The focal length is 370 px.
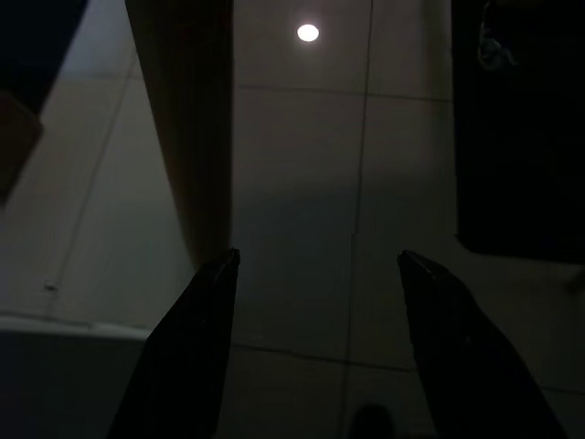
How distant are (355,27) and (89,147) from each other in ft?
2.411

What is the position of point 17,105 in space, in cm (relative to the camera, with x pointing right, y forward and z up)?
(-63.3, 82.5, 26.3)

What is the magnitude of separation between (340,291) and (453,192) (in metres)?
0.335

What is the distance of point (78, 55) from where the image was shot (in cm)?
97.1

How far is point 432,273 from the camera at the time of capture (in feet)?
0.306

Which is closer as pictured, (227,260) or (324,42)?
(227,260)

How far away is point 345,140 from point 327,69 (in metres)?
0.203

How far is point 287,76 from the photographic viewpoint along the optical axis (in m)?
0.911

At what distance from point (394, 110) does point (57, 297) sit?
2.805 ft

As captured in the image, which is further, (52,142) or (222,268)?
(52,142)

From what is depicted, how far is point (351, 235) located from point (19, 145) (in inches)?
31.67

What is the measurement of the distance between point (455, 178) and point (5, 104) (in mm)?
1006

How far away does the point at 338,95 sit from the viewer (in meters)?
0.888

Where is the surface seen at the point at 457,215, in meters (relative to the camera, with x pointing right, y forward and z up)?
(0.347, 0.785, 0.012)

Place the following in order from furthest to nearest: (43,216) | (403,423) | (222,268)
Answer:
(43,216), (403,423), (222,268)

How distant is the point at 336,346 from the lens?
27.19 inches

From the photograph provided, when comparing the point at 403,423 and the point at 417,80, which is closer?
the point at 403,423

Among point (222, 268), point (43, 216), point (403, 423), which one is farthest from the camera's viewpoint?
point (43, 216)

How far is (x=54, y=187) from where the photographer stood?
0.848 meters

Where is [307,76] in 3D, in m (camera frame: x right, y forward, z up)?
(0.030, 0.909, 0.358)

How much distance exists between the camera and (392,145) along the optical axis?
84.2 centimetres

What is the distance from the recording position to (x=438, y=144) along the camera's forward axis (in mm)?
840

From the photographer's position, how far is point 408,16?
96.0cm
